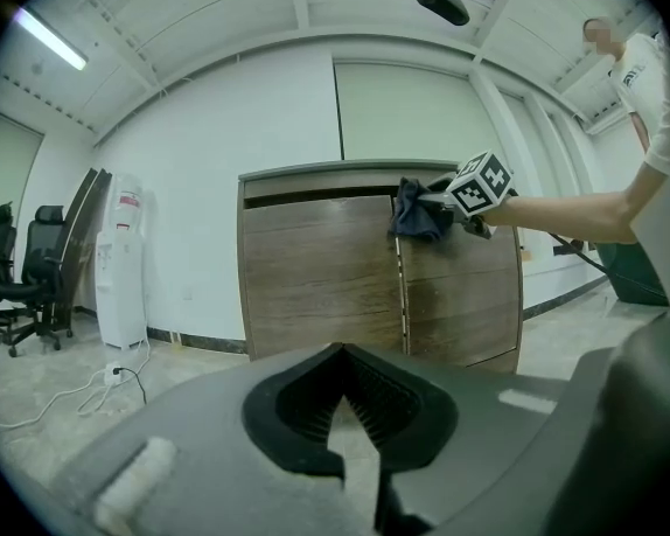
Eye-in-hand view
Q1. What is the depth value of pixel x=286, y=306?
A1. 39.1 cm

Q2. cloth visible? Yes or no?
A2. Yes

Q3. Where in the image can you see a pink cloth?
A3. I can't find the pink cloth in this picture.

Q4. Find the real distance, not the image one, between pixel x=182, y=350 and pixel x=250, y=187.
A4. 119.1 cm

